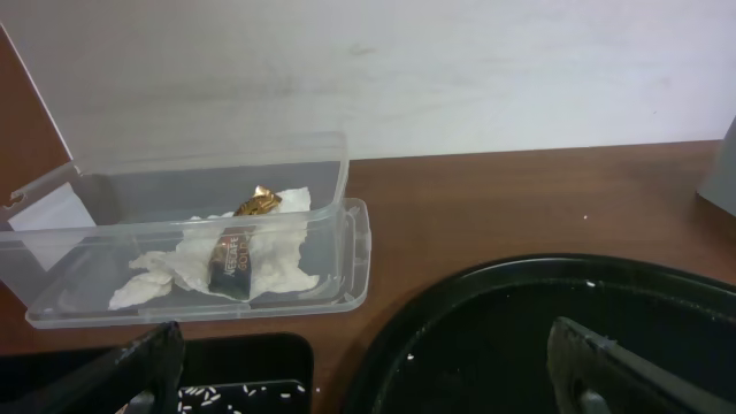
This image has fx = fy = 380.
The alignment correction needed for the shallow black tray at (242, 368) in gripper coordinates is 9.2 cm left and 15.1 cm down.
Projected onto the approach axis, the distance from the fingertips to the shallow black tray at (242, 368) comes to 12.0 cm.
